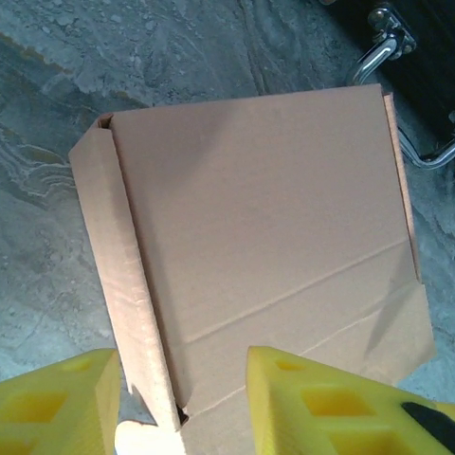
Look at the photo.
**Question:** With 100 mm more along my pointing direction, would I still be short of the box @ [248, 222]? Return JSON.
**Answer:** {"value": false}

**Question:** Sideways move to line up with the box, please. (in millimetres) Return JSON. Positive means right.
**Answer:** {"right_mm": 25}

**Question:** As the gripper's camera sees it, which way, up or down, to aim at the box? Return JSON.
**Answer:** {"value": "up"}

